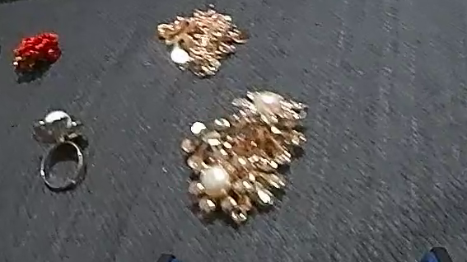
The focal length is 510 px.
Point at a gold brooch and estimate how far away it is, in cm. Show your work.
Location: (235, 156)
Endpoints: (211, 215), (266, 91)
Size in the image = sqrt((266 - 211)^2 + (215 - 91)^2) = 136 px
True size ≈ 4.5 cm
Depth = focal length * true size / size in the image = 510 * 4.5 / 136 = 16.9 cm
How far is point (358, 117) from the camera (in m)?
0.181
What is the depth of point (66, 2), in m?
0.252
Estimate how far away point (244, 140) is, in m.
0.165
